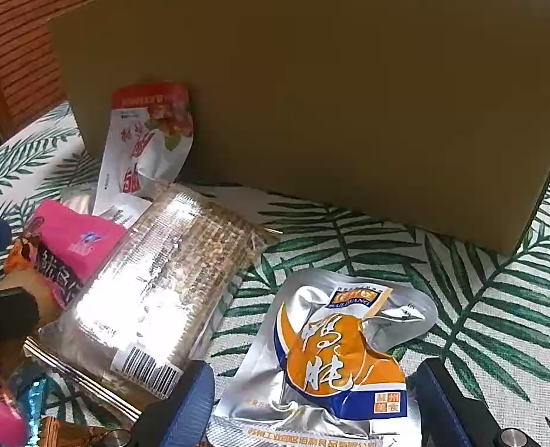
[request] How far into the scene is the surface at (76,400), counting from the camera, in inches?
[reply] 4.6 in
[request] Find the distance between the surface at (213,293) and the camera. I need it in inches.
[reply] 5.1 in
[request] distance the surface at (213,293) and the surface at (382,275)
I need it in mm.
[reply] 73 mm
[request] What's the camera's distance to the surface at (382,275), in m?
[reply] 0.151 m
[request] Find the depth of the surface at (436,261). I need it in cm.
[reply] 15.3 cm
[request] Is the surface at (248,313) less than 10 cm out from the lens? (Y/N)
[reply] N
